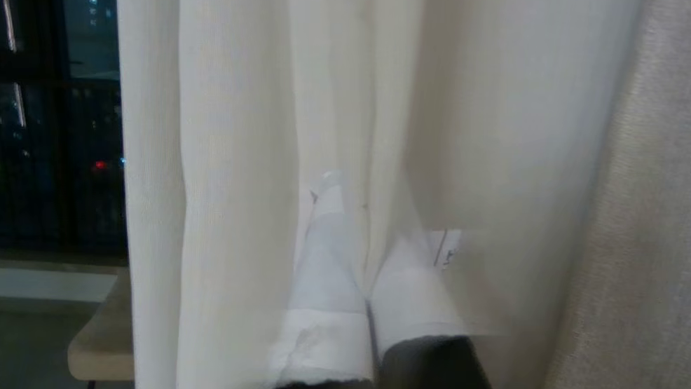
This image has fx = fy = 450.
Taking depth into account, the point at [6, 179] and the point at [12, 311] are 0.60 meters apart.
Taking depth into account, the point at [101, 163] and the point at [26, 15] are 0.64 meters apart.
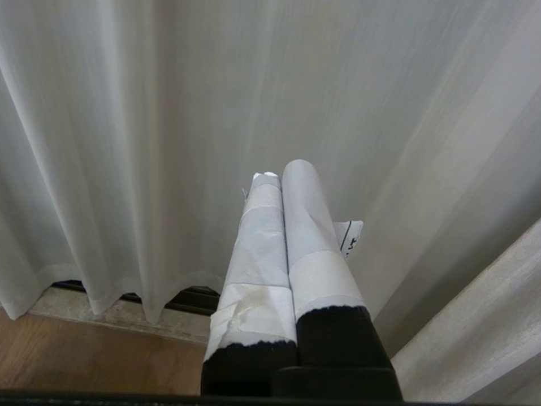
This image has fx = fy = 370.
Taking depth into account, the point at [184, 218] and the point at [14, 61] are 0.41 meters apart.
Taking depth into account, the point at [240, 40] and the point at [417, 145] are 0.30 meters apart.
